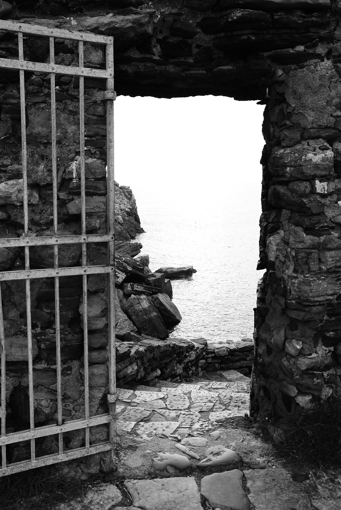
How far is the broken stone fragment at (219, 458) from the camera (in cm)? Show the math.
Edges: (196, 465), (241, 459)
Physical size ~ 25.3 cm
Apparent size = sqrt((241 - 196)**2 + (465 - 459)**2) = 45 px
Focal length ~ 470 px
Depth = focal length * physical size / apparent size = 470 * 25.3 / 45 = 264.2 cm
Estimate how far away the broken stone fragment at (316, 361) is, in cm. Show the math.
Edges: (296, 365), (330, 359)
Physical size ~ 19.8 cm
Apparent size = sqrt((330 - 296)**2 + (365 - 359)**2) = 35 px
Depth = focal length * physical size / apparent size = 470 * 19.8 / 35 = 265.9 cm
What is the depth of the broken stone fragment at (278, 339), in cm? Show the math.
Edges: (282, 326), (278, 348)
Physical size ~ 12.8 cm
Apparent size = sqrt((282 - 278)**2 + (348 - 326)**2) = 22 px
Depth = focal length * physical size / apparent size = 470 * 12.8 / 22 = 273.5 cm
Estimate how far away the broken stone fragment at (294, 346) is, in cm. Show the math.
Edges: (284, 346), (301, 346)
Physical size ~ 9.8 cm
Apparent size = 301 - 284 = 17 px
Depth = focal length * physical size / apparent size = 470 * 9.8 / 17 = 270.9 cm
